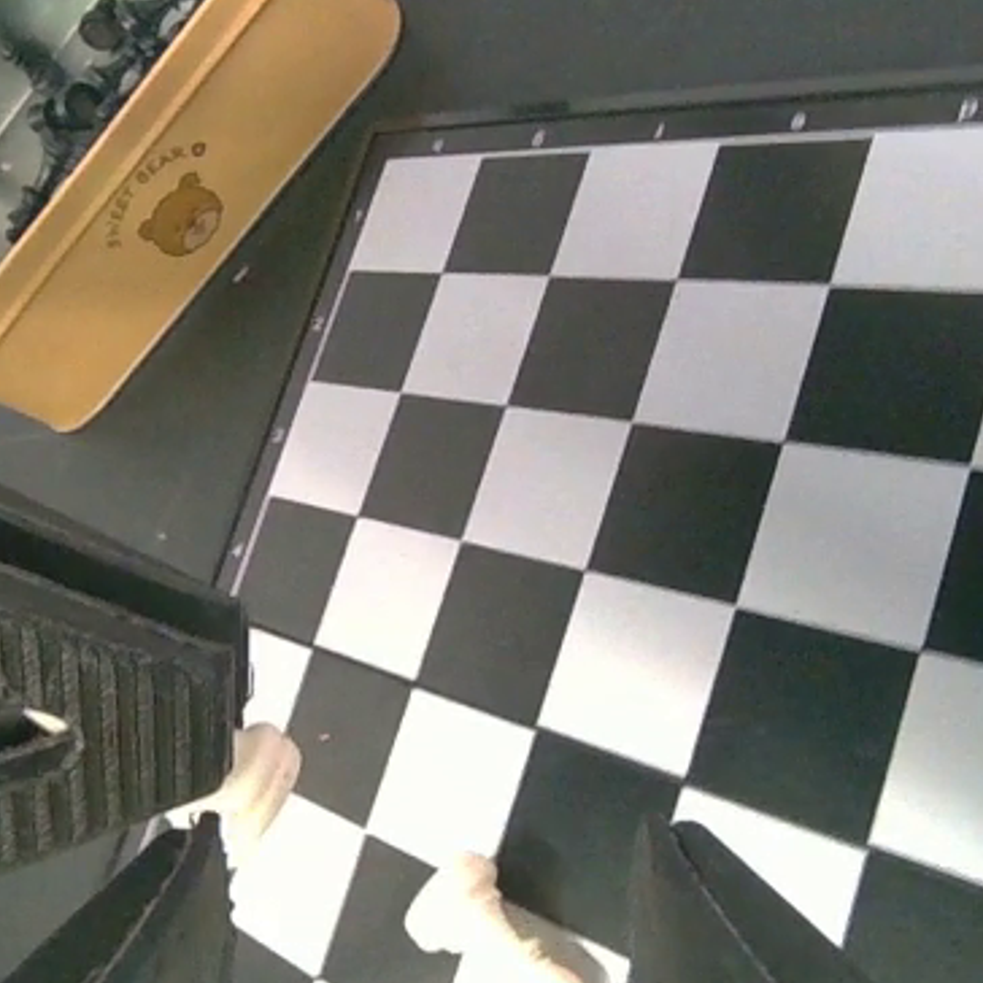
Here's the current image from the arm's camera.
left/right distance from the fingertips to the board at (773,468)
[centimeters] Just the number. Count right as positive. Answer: 6.3
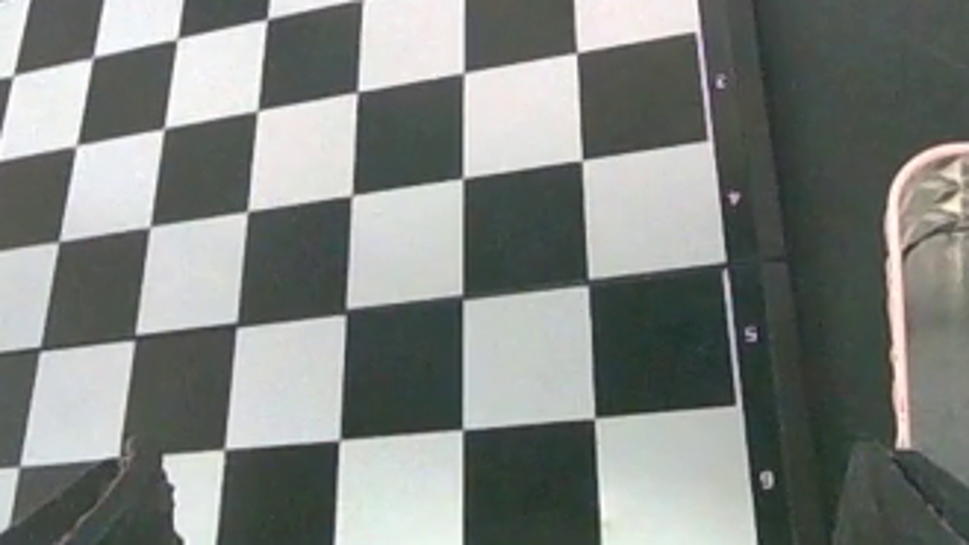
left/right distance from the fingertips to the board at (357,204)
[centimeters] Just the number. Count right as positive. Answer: -3.7
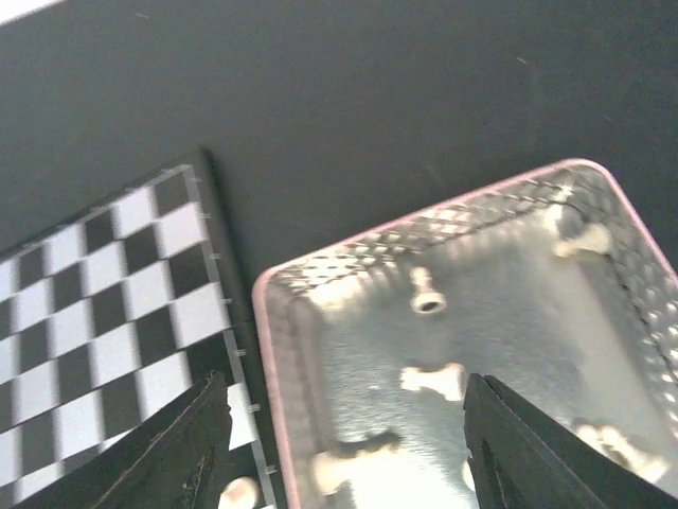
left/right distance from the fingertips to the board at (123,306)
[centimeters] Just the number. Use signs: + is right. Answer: -14.5
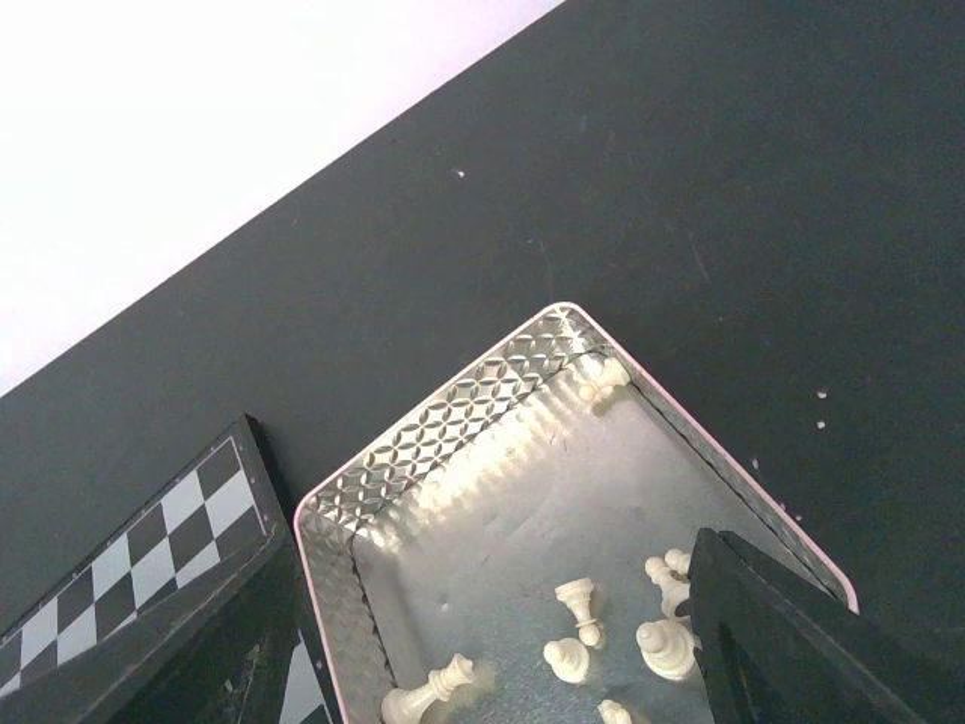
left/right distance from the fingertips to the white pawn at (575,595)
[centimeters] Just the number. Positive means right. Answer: 3.5
